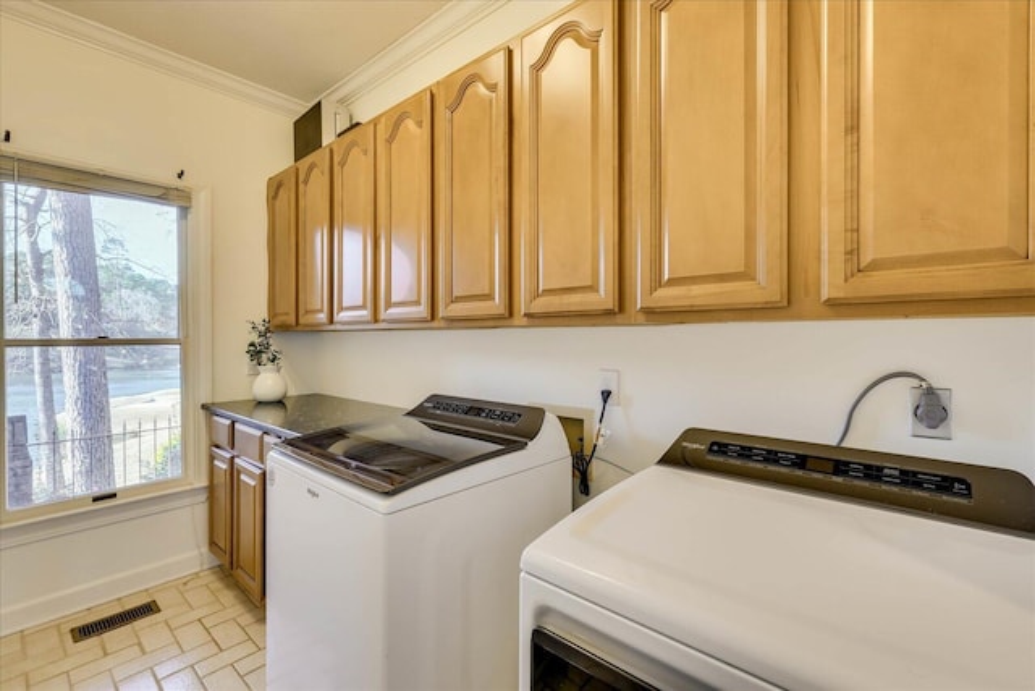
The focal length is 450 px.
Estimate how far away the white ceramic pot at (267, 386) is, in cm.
258.5
